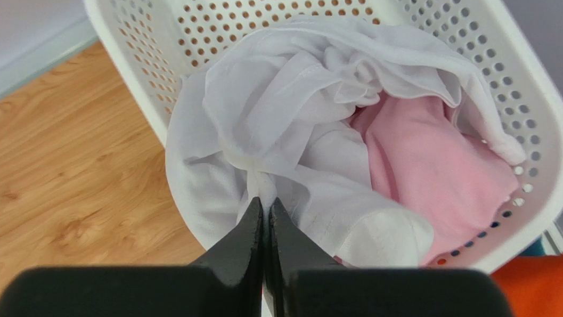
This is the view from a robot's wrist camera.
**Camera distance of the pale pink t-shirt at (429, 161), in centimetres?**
~23.2 cm

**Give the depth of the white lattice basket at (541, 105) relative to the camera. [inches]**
~9.2 in

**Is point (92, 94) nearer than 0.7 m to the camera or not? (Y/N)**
Y

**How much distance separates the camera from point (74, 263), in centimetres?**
~32.6 cm

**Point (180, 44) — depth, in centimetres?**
~31.9 cm

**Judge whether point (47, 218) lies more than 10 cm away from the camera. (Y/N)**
Y

